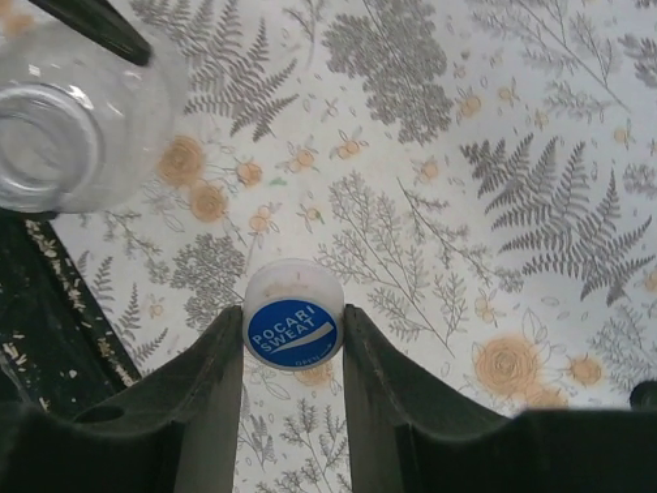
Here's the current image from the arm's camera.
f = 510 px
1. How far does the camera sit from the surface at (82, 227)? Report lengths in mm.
392 mm.
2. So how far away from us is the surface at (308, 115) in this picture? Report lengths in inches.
15.4 in.
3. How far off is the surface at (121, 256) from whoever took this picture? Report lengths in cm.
39.0 cm.
